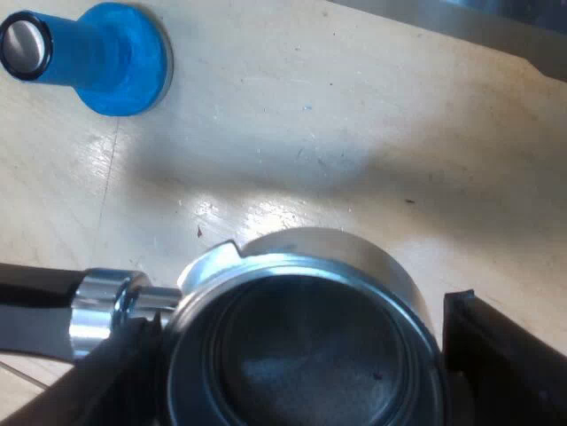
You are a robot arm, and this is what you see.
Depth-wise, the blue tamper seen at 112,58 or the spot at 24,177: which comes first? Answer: The blue tamper seen at 112,58, I think.
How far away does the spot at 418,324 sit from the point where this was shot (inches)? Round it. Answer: Looks like 4 inches.
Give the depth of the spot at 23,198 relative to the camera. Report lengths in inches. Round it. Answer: 11 inches from the camera.
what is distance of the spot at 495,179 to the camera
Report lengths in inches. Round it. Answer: I'd say 9 inches.
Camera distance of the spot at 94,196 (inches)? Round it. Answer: 11 inches.
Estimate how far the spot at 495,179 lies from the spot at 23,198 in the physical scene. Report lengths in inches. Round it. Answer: It comes to 9 inches.
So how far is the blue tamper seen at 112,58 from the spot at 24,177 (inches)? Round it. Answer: approx 4 inches
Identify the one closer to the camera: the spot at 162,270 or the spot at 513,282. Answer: The spot at 513,282 is closest.
